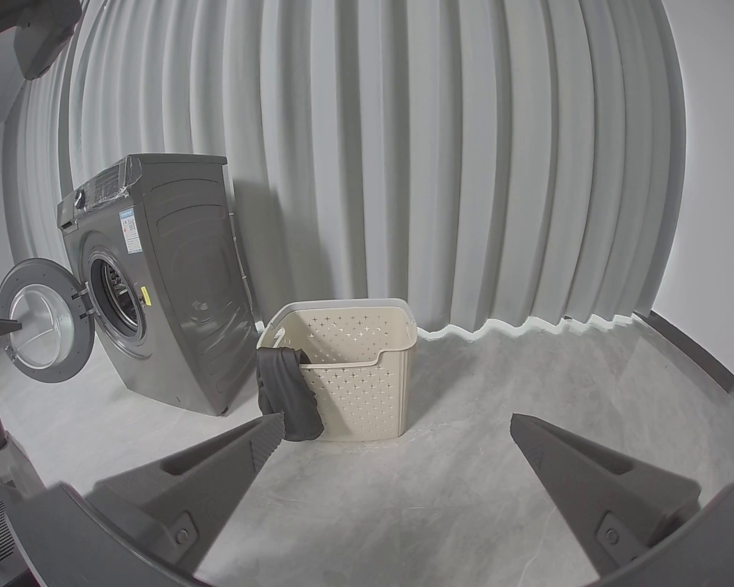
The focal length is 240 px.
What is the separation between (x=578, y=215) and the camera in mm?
805

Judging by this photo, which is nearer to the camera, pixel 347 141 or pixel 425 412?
pixel 425 412

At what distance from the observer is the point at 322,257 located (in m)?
1.11

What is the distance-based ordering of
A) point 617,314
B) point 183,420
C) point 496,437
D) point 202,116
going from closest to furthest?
point 496,437, point 183,420, point 202,116, point 617,314

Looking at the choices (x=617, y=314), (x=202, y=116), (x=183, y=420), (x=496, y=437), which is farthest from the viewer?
(x=617, y=314)

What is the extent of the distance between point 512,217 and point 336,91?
0.86m

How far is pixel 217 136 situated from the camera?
0.90 metres

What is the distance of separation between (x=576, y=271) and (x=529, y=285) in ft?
0.94

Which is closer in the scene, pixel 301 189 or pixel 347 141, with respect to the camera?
pixel 347 141

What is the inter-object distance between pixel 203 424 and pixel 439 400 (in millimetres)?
845

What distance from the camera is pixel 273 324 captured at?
0.66 meters

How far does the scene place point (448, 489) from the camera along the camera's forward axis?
0.50m

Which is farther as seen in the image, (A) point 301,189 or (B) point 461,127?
(A) point 301,189

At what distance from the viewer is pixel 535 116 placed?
68.9cm

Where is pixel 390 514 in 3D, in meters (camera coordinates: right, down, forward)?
(0.042, 0.533, 0.461)

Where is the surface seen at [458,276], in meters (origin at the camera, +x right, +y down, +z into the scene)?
(0.409, -0.077, 1.048)

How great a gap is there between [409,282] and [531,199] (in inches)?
25.24

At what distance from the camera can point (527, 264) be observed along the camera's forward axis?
3.112ft

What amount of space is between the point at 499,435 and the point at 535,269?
2.418ft

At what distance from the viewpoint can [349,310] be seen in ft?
2.46

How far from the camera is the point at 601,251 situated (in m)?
0.85

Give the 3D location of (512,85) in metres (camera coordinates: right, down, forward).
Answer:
(0.558, -0.843, 0.686)

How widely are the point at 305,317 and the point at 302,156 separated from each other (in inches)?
25.55
